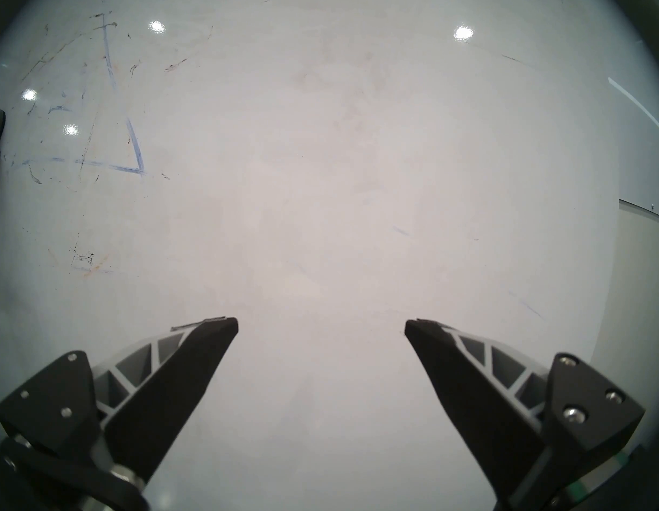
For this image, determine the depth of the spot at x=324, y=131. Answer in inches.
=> 8 inches.
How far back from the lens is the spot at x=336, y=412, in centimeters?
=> 22 centimeters.
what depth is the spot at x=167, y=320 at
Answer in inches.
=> 9 inches.
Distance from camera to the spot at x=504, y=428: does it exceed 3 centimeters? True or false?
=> True.
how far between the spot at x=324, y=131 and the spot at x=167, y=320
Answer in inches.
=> 8 inches.
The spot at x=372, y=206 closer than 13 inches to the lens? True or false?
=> True.
